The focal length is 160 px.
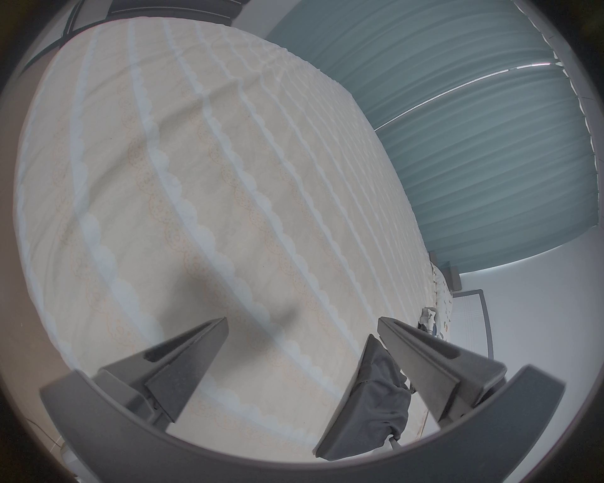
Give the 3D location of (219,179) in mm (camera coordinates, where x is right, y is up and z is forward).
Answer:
(-81, 62, 146)

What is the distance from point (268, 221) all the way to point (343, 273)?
0.145 meters

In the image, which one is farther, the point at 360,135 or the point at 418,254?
the point at 418,254

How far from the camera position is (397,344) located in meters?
0.069

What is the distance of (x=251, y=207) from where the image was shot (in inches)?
6.48

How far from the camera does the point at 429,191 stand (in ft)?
3.911

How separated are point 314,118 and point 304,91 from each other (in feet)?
0.403

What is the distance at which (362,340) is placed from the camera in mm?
245

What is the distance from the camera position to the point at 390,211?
0.544 metres

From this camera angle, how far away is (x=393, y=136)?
1.134 m

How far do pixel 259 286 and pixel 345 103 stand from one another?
0.913 m

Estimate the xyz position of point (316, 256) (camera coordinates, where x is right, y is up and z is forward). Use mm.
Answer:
(21, -19, 216)

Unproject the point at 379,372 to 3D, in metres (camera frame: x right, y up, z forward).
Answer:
(0.130, -0.219, 0.210)

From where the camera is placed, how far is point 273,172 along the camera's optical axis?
19.8cm

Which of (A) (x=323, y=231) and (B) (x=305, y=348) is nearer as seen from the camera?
(B) (x=305, y=348)

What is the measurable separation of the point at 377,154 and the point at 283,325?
847mm

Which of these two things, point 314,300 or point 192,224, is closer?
point 192,224

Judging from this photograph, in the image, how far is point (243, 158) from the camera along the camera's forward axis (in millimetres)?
171

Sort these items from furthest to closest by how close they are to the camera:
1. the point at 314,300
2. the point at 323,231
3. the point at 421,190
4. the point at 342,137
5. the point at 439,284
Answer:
the point at 421,190 > the point at 439,284 > the point at 342,137 > the point at 323,231 > the point at 314,300

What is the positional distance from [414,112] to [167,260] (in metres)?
1.675

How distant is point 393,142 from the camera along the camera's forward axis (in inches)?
45.55

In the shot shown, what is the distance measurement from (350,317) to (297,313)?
11.0 cm

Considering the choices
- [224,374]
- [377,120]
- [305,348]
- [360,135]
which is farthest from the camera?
[377,120]
